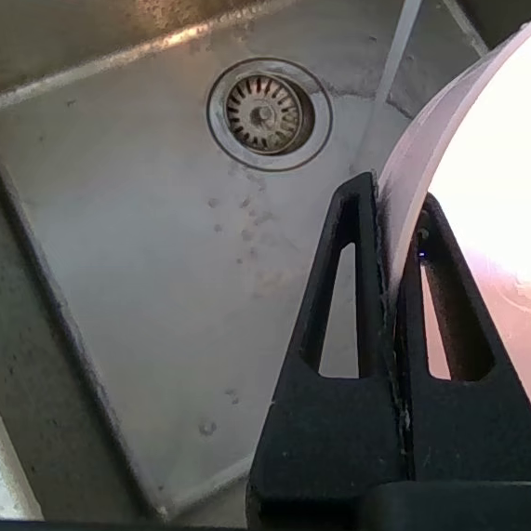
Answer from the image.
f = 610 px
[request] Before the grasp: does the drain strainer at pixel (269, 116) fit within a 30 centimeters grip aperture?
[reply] Yes.
